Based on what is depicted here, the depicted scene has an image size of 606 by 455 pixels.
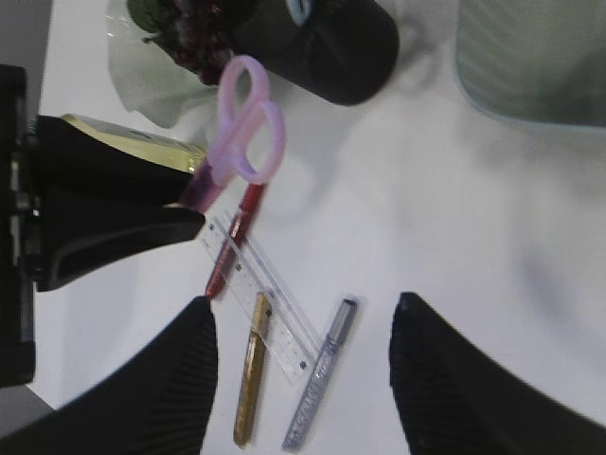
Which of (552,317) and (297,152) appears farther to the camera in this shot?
(297,152)

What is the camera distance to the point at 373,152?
352 millimetres

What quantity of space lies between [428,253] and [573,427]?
0.259 meters

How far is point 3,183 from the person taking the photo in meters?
0.206

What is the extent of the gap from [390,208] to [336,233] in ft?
0.167

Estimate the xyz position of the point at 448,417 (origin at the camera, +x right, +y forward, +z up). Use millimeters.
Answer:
(25, 81, -36)

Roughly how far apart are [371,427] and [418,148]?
203mm

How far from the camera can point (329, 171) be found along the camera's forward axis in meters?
0.376

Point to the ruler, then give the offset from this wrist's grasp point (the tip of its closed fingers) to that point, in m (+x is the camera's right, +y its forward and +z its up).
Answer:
[270,303], offset (-0.029, 0.281, -0.055)

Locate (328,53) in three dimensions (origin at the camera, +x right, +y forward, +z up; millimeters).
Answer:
(15, 296, 99)

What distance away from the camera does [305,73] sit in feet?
1.016

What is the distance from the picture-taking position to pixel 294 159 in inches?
15.76

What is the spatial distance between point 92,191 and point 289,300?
0.197 metres

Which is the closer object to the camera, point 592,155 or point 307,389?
point 592,155

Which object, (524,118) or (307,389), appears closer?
(524,118)

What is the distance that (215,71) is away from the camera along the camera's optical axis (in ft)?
1.348

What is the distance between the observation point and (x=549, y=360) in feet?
0.886

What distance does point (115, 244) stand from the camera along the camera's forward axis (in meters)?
0.239
